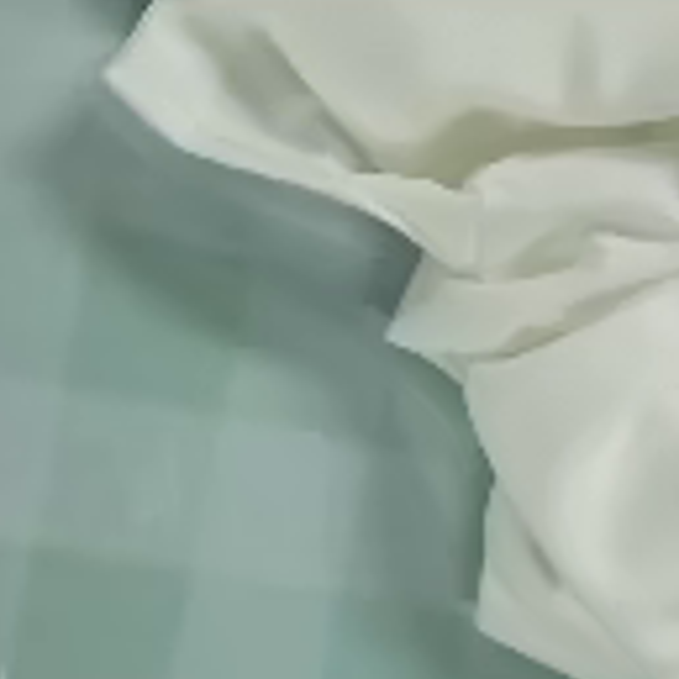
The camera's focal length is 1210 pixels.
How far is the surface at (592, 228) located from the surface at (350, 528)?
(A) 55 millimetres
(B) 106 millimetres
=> B
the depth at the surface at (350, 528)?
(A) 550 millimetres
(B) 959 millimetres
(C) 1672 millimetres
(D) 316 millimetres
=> D
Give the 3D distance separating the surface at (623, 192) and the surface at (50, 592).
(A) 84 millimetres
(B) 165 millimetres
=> B
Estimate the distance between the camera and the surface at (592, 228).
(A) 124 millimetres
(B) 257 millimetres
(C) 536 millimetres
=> B
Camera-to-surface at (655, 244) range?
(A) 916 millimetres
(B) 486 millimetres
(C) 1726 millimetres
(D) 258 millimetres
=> D
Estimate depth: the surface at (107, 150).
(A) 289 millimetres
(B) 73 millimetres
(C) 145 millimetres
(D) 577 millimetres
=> A
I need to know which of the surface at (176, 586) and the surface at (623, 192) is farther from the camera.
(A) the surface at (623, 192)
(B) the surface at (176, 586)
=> B
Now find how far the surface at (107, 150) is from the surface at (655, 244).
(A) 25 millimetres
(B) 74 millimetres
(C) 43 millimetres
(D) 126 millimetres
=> D
